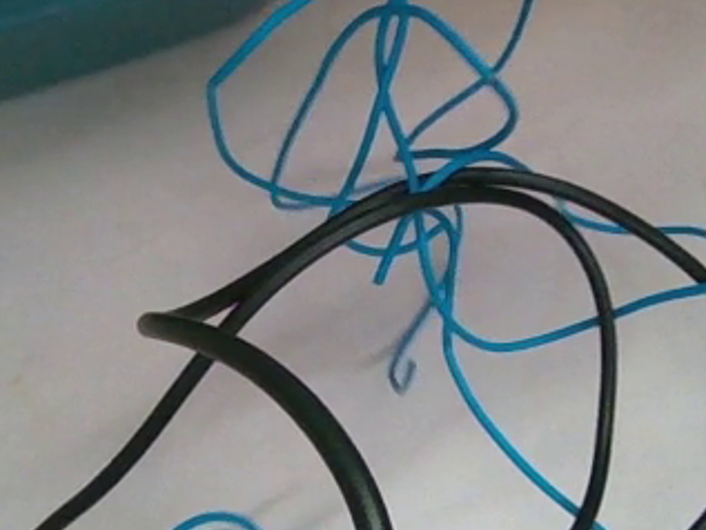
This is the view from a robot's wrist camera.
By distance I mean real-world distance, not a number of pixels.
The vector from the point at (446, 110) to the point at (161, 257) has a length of 93 millimetres.
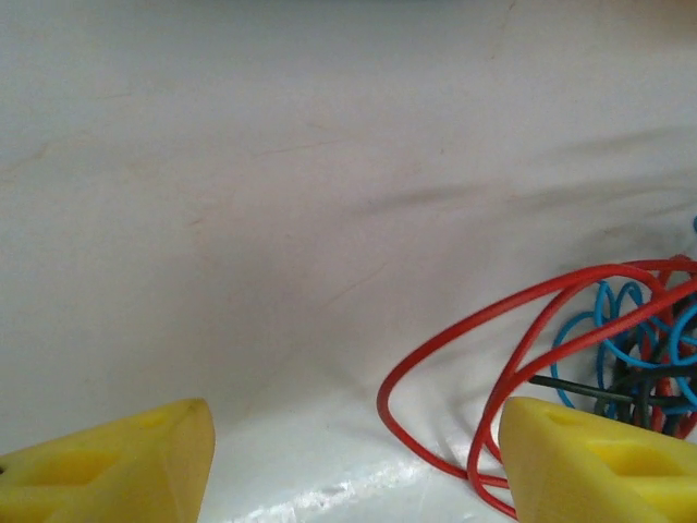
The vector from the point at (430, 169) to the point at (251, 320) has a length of 76 millimetres.
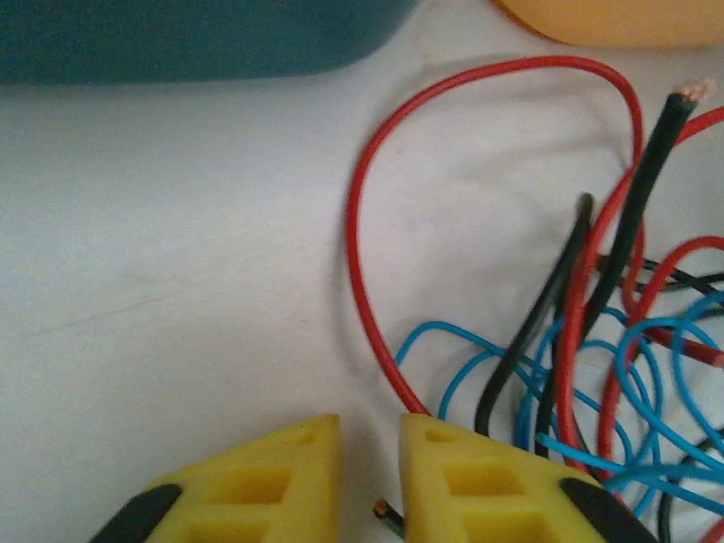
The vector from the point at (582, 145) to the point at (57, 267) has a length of 149 millimetres.
